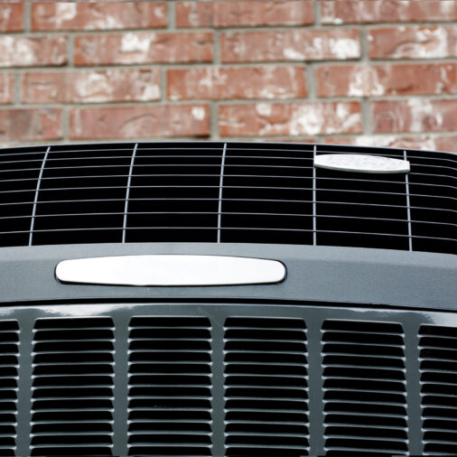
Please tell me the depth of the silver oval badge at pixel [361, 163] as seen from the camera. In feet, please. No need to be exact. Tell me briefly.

Somewhere near 4 feet.

